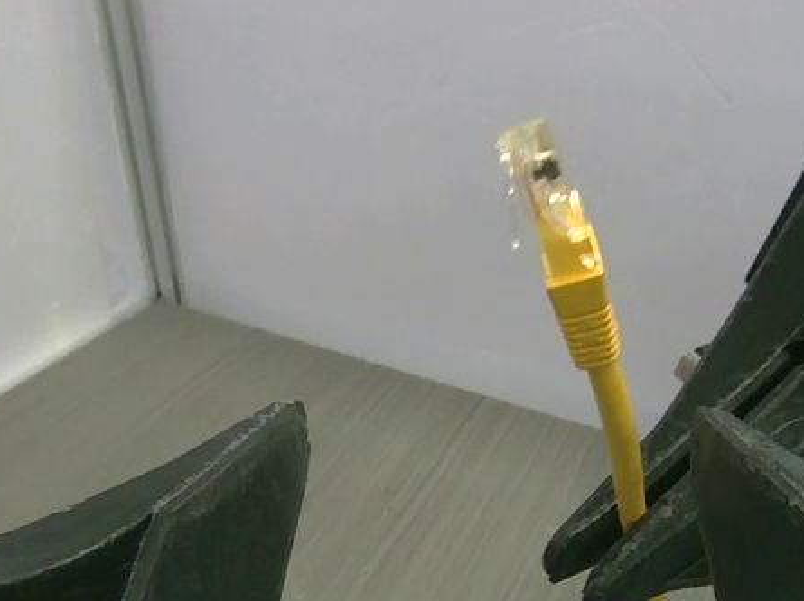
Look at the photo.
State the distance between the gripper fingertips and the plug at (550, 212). roughly 4.8 centimeters
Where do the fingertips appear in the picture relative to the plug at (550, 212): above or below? below
